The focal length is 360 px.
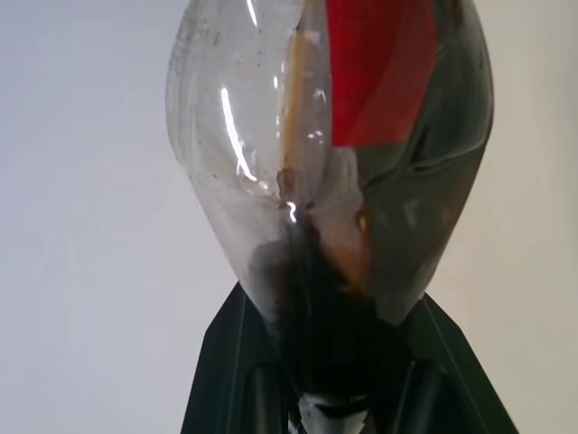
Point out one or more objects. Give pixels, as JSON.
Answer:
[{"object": "red label", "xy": [379, 72]}]

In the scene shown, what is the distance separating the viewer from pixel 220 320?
0.230 ft

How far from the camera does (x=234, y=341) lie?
66 millimetres

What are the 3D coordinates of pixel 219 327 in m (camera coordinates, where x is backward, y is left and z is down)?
(-0.068, 0.013, 0.021)

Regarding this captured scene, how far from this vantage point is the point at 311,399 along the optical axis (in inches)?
2.70

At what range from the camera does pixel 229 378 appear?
60 millimetres

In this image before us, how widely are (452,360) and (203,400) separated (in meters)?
0.045

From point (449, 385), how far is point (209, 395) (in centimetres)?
4.2

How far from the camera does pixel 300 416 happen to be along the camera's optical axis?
0.243ft

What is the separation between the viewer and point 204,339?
6.7 centimetres

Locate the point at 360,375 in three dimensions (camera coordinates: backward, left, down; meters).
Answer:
(-0.067, -0.014, 0.030)

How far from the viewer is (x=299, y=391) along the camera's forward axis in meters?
0.068

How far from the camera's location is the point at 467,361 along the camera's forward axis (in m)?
0.067
